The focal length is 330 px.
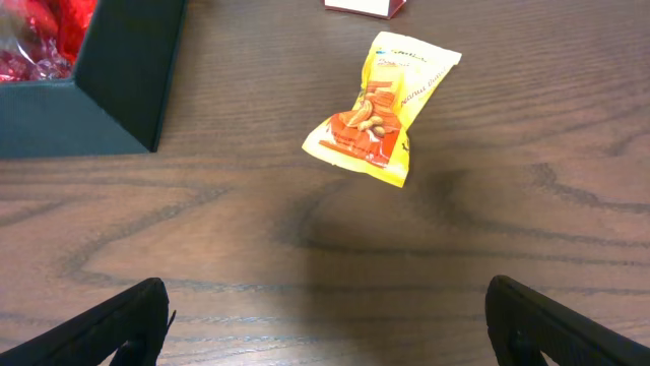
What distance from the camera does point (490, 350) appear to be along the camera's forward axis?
0.18 metres

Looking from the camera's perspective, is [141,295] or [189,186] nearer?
[141,295]

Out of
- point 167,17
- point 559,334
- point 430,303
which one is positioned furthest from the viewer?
point 167,17

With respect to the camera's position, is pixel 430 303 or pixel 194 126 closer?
pixel 430 303

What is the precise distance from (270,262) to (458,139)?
5.96 inches

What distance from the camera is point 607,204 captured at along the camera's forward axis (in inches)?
8.12

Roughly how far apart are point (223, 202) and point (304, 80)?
0.365 ft

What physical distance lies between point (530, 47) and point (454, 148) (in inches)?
4.58

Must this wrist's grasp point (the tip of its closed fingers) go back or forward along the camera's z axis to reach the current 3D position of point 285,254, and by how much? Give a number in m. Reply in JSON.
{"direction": "forward", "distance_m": 0.108}

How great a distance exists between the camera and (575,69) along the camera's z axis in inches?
9.74

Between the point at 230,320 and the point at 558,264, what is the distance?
19.6cm

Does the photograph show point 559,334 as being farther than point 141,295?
No

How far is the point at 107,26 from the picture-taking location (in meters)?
0.19

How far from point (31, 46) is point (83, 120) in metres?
0.08

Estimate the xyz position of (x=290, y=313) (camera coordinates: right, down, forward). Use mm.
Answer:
(-18, 76, 190)

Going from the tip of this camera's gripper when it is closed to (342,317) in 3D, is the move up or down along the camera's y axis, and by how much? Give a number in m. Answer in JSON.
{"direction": "down", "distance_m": 0.043}

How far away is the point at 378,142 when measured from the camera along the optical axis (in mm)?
195

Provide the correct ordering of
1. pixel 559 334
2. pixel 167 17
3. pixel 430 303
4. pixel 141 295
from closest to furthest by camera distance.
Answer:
pixel 559 334 < pixel 141 295 < pixel 430 303 < pixel 167 17

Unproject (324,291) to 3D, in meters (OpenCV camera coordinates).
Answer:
(0.001, 0.064, 0.194)

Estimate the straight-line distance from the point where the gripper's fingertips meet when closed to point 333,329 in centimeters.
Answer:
10.3

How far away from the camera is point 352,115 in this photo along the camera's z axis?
0.20 m

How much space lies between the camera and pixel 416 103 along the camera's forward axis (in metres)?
0.23

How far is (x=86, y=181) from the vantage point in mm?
229

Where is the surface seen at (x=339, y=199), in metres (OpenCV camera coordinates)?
(0.012, 0.012, 0.215)

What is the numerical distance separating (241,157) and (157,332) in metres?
0.15

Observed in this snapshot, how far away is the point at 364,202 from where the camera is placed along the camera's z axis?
214 millimetres

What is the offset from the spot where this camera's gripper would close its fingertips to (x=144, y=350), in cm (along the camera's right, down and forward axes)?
(-4.7, 1.0, -0.8)
